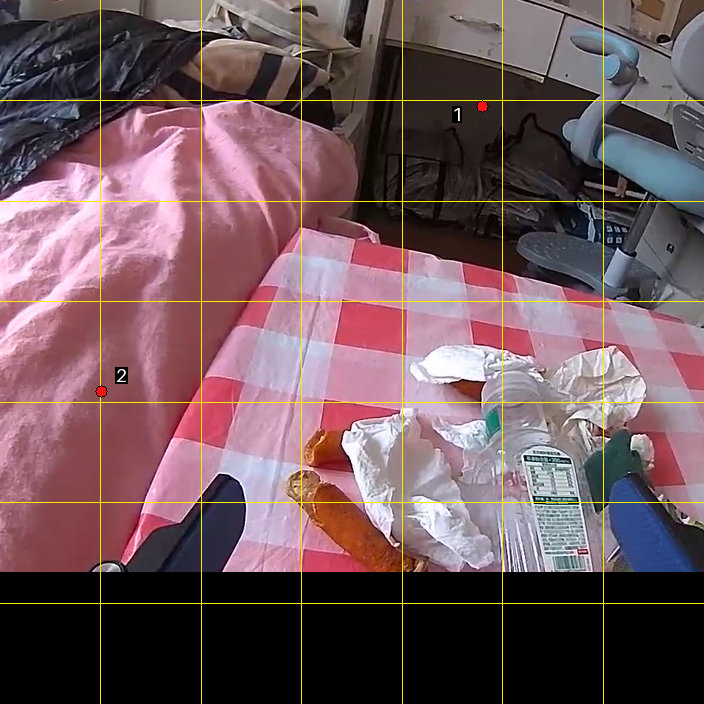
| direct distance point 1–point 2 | 160.8 centimeters |
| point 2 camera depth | 25.2 centimeters |
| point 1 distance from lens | 154.3 centimeters |
